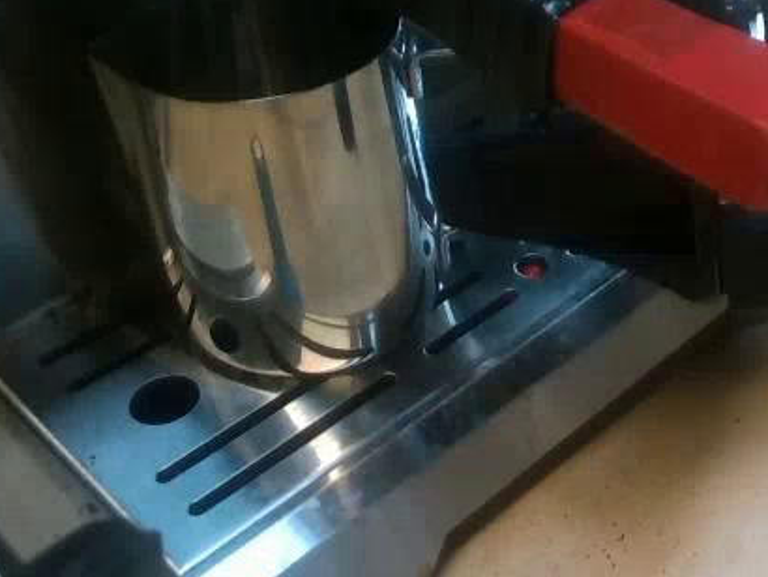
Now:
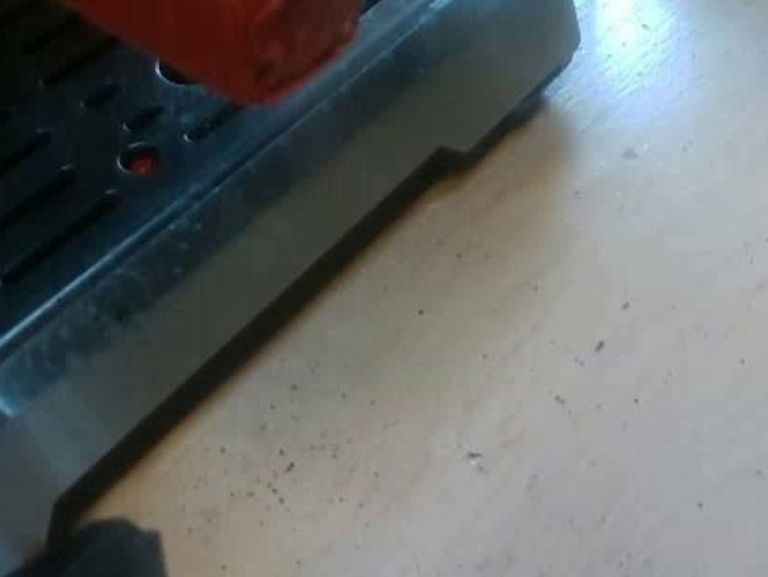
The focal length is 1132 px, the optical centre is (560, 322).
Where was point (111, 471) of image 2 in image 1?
[475, 522]
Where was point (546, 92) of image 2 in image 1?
out of view
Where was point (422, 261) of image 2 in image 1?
[738, 377]
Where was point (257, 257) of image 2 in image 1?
[616, 354]
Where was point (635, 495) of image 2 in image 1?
out of view
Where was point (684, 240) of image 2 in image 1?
out of view
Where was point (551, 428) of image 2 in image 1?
out of view
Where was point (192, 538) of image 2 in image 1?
out of view
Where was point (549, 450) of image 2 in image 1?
out of view
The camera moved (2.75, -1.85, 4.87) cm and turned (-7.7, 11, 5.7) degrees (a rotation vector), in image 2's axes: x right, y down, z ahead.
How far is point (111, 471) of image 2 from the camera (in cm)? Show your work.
Same point in image 1: (475, 522)
Lens distortion: small
Without the rotation = (475, 522) rotated by (7.7, -11, -5.7) degrees = (267, 390)
Parallax in x = 267 - 111 = 156 px
Pixels from centre = 267 - 560 = -293 px
Depth = (focal length * move right - pixels from centre * move ahead) / parallax = (1132 * 2.75 - (-293) * 4.87) / 156 = (3113 - (-1426.91)) / 156 = 4539.91 / 156 = 29.1 cm
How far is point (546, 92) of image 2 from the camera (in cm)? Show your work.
Same point in image 1: out of view, so can't triangulate
Depth ~ 40.7 cm
